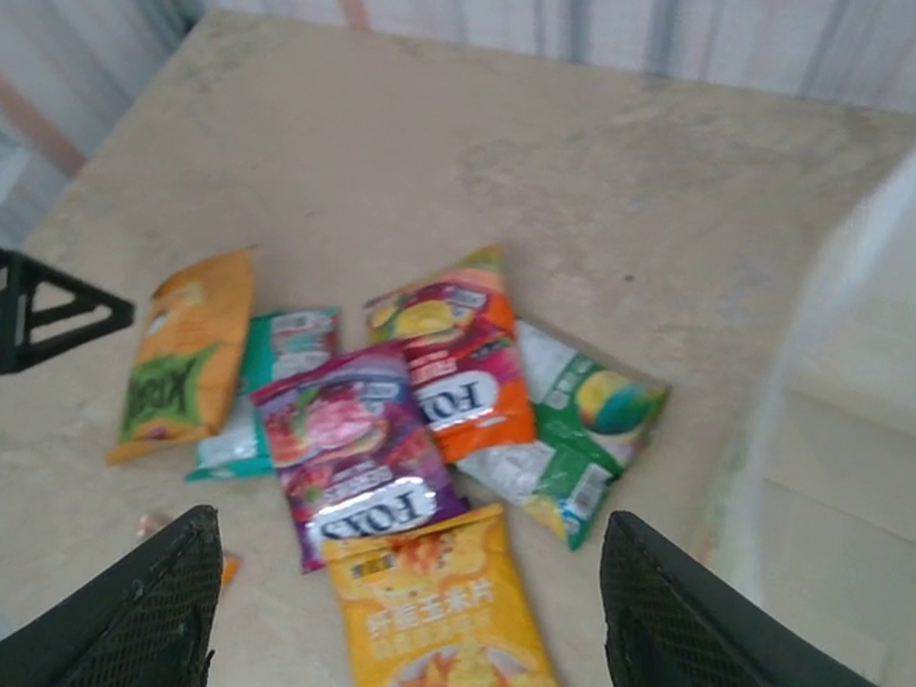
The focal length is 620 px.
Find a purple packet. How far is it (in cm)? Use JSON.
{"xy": [359, 468], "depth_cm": 45.3}
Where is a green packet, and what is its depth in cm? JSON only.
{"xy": [597, 409], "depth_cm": 44.0}
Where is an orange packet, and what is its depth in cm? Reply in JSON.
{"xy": [450, 319], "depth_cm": 49.3}
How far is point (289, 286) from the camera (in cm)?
59.8
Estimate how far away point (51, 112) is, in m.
0.764
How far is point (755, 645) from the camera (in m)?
0.060
